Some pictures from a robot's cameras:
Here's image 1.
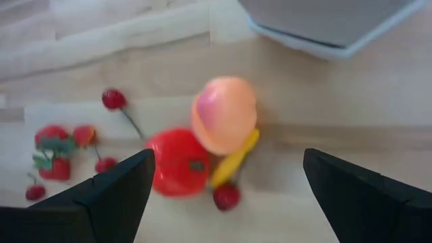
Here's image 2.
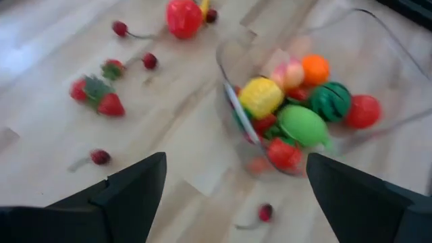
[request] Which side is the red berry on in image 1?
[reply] left
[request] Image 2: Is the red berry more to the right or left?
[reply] left
